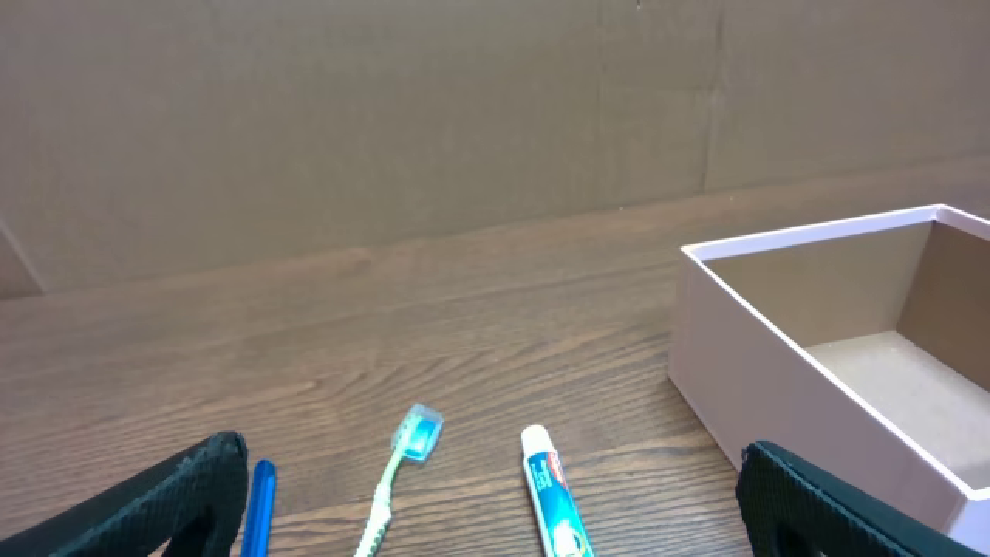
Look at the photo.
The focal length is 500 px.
Getting the TCP in line with the toothpaste tube near (562, 528) takes 33 millimeters to the right and 144 millimeters down.
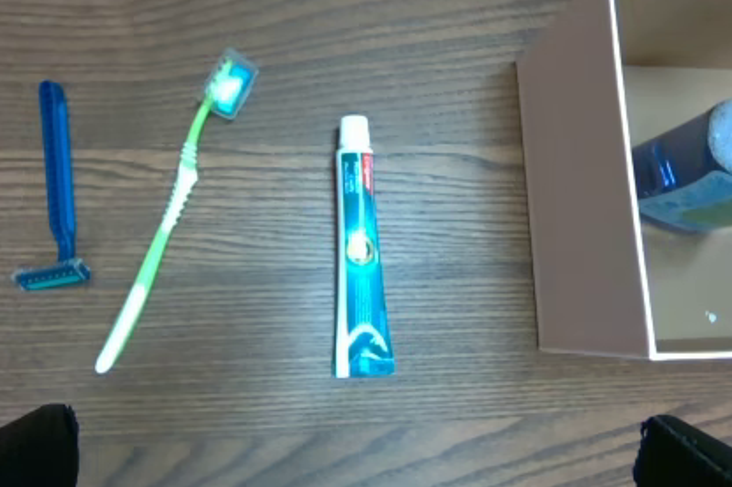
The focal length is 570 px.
Getting the TCP in line with the green toothbrush near (236, 72) takes 71 millimeters to the left and 10 millimeters up.
